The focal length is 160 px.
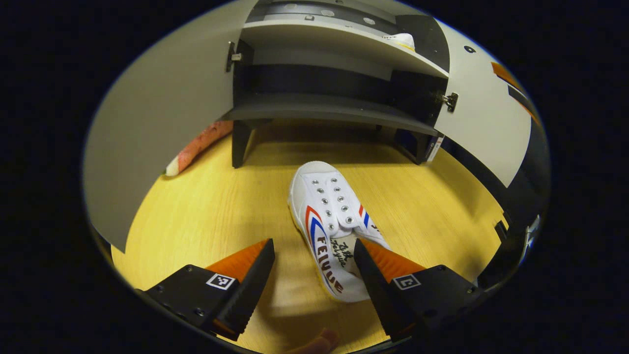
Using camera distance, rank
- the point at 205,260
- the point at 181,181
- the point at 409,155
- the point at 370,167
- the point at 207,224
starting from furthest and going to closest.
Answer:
1. the point at 409,155
2. the point at 370,167
3. the point at 181,181
4. the point at 207,224
5. the point at 205,260

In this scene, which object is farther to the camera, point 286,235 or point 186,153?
point 186,153

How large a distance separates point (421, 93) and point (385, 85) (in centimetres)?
12.4

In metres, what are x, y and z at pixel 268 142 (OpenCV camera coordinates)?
(-0.103, -0.097, 0.340)

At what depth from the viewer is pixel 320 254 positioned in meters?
0.13

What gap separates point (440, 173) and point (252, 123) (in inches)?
19.03

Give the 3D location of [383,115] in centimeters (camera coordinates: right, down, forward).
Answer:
(12.6, -13.1, 24.3)

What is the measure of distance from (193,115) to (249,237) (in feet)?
0.53

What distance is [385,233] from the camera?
0.621 feet

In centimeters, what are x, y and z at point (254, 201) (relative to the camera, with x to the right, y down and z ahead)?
(-8.5, 3.5, 21.1)

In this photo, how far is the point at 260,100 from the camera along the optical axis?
24.0 cm

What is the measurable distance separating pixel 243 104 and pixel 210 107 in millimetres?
96

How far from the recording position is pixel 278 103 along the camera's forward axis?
22.1 centimetres

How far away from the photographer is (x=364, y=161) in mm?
323

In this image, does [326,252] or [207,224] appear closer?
[326,252]

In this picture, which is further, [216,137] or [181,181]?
[216,137]

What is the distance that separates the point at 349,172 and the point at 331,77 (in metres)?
0.32

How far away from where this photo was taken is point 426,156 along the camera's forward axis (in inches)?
14.08

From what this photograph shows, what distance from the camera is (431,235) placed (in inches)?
7.30

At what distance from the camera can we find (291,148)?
1.081ft

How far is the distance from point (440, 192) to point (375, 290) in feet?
1.06

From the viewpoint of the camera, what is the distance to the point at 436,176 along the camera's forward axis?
0.33m

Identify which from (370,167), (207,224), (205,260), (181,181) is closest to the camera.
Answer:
(205,260)
